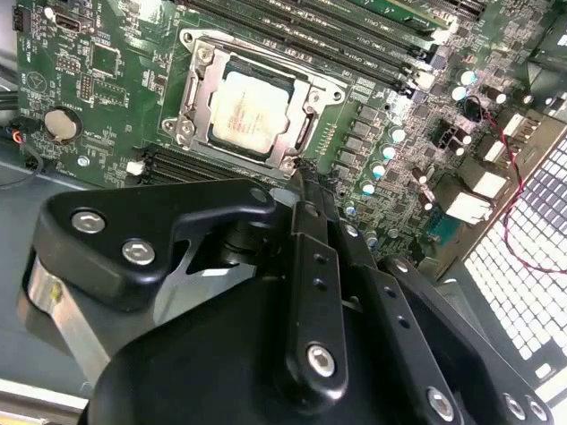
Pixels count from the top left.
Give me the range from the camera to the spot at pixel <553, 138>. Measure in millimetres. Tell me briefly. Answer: Estimated at 193 millimeters.
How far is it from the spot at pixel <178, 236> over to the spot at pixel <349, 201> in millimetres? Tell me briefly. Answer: Straight line: 183 millimeters.
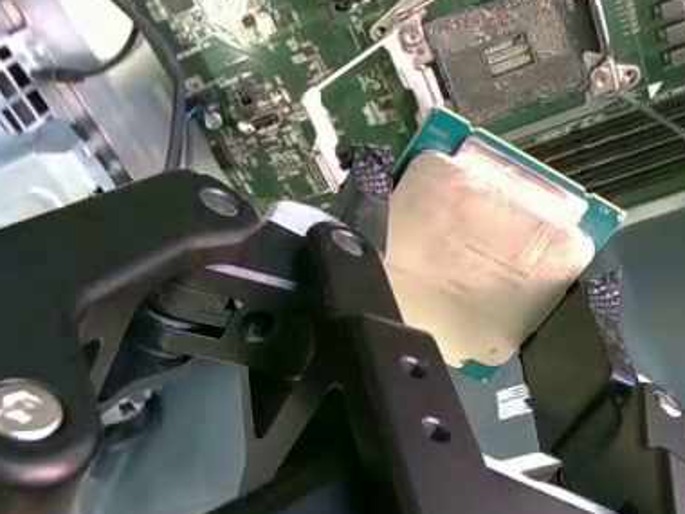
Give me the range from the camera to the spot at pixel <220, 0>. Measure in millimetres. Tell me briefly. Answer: Estimated at 313 millimeters.
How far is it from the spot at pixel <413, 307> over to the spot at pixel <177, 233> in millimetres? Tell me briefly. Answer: Straight line: 68 millimeters.
